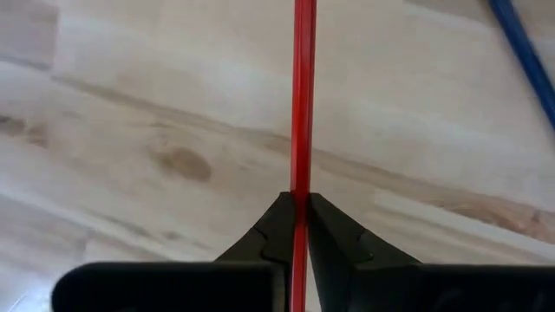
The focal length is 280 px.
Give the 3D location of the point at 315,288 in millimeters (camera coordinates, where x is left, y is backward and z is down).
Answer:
(-22, -171, 79)

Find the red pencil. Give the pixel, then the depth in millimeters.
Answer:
[303,113], 95 millimeters

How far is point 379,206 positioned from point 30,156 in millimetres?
229

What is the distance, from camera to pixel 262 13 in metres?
0.149

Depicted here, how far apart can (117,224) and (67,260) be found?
5.3cm

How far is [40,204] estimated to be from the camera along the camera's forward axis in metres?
0.194

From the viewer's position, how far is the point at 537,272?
1.35 inches

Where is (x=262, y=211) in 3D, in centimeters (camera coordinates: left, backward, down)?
(1.0, -16.8, 3.2)

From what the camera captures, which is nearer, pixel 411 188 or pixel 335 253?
pixel 335 253

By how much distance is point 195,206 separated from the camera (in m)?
0.174

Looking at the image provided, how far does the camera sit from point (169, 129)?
0.169m

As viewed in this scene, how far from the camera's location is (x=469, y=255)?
152mm

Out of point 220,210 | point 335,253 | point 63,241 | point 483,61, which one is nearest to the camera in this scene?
point 335,253

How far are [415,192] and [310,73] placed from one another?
9.8 cm

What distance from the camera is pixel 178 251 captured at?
0.597ft

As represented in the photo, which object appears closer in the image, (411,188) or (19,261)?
(411,188)

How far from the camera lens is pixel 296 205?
0.095 metres

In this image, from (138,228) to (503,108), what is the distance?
221 millimetres
